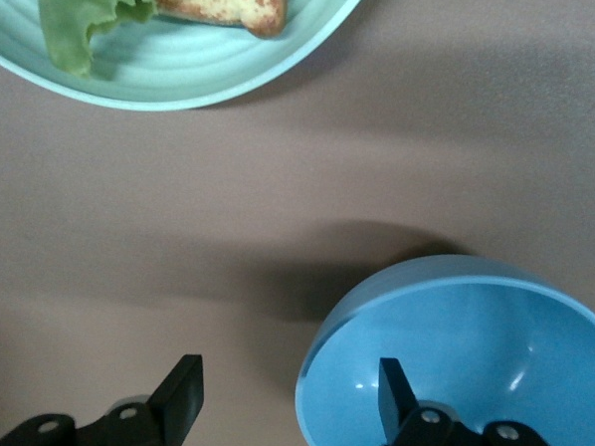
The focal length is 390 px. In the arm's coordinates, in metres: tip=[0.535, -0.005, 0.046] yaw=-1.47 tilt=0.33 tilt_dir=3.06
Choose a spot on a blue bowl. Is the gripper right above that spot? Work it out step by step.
Blue bowl: at (492, 343)
Going straight down, the gripper lands at: (301, 313)
Gap right in the image ~ 0.103 m
Gap up in the image ~ -0.014 m
Image right, in the arm's axes = (cos(yaw), sin(yaw)) = (cos(-1.47), sin(-1.47)) = (0.101, -0.995)
Image up, in the arm's axes = (-sin(yaw), cos(yaw)) = (0.995, 0.101)
Move = gap right * image right + gap up * image up = 0.103 * (0.101, -0.995) + (-0.014) * (0.995, 0.101) = (-0.004, -0.104) m
New position = tip + move = (0.535, -0.005) + (-0.004, -0.104) = (0.531, -0.109) m
Distance to move = sqrt((-0.004)**2 + (-0.104)**2) = 0.104 m
Lined up (within 0.02 m)? 0.104 >= 0.02, so no
